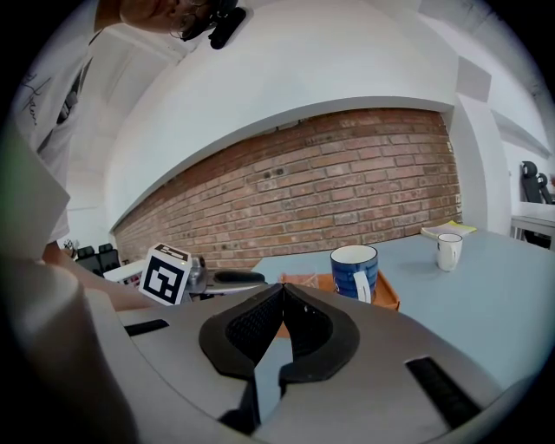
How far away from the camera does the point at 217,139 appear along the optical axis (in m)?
0.551

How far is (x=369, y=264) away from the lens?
16.1cm

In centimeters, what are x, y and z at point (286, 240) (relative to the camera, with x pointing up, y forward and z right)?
(-10.0, 67.6, 1.9)

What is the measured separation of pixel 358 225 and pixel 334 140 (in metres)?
0.422

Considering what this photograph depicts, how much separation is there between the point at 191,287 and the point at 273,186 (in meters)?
0.576

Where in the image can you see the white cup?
(448, 251)

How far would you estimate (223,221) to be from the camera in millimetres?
762

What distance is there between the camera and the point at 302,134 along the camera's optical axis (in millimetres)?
579

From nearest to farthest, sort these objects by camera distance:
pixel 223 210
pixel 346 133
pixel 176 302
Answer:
pixel 176 302 → pixel 346 133 → pixel 223 210

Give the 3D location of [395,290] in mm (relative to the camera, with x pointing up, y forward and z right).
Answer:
(-176, 248, 285)

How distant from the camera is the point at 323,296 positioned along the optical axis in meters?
0.086

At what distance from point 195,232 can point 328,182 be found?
918 millimetres

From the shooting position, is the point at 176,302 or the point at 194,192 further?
the point at 194,192

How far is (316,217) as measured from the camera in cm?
62.1

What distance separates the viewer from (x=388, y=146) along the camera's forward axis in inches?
18.93

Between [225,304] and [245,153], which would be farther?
[245,153]

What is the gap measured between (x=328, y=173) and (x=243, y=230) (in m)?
0.542

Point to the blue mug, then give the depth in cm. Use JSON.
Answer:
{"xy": [355, 270], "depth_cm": 16.5}

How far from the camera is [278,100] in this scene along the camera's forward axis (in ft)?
1.487
